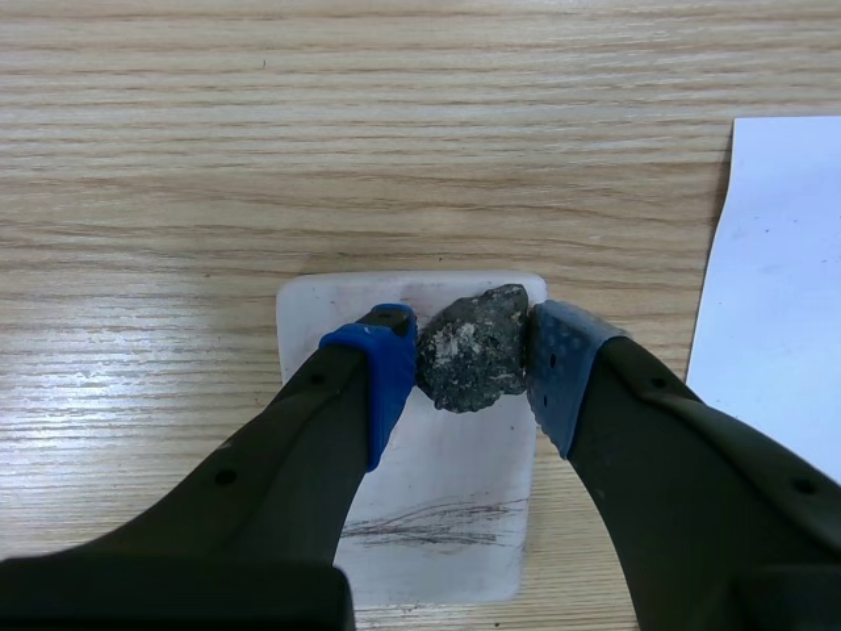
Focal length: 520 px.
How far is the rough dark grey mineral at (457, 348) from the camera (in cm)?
13.4
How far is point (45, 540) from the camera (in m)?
0.16
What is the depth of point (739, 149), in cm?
12.0
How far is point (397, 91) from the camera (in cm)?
11.4
